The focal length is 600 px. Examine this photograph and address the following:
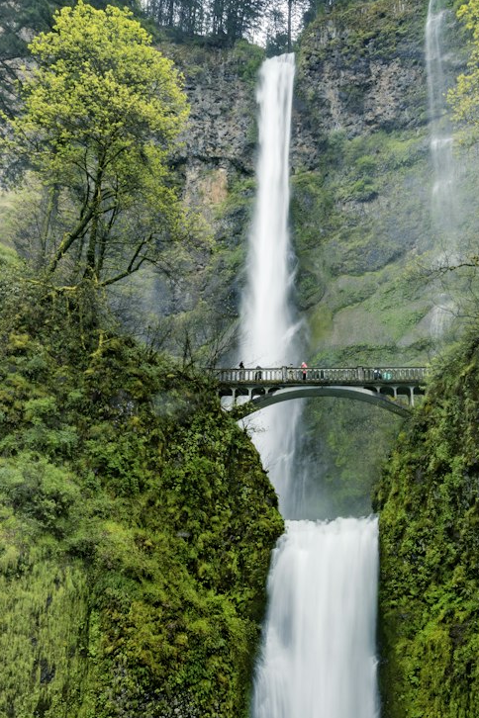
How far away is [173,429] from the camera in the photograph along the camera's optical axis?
14.2 meters

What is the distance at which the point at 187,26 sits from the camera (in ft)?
164

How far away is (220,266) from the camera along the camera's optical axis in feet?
119

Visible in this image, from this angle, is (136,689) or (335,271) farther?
(335,271)

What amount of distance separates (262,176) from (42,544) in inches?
1289

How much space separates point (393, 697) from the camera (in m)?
11.2

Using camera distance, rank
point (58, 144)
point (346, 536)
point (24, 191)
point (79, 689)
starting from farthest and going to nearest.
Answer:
point (24, 191) > point (58, 144) > point (346, 536) > point (79, 689)

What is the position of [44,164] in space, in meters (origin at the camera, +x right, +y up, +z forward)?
(-5.25, 5.02, 17.97)

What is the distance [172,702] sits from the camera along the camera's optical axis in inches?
393

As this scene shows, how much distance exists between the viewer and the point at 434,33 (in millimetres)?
40739

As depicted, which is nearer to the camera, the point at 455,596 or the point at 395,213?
the point at 455,596

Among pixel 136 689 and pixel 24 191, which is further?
pixel 24 191

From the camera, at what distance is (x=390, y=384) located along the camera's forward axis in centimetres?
2189

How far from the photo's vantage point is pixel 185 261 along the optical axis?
1406 inches

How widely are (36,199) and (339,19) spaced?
2825cm

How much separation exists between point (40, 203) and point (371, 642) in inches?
871

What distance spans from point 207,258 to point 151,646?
2802 cm

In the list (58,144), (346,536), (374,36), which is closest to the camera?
(346,536)

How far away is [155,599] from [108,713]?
224 centimetres

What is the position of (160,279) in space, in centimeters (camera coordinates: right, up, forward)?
(-434, 407, 3570)

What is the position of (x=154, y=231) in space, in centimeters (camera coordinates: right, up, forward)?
(-255, 366, 1978)

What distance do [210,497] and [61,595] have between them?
4433 millimetres

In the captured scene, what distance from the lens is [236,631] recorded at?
11987 millimetres
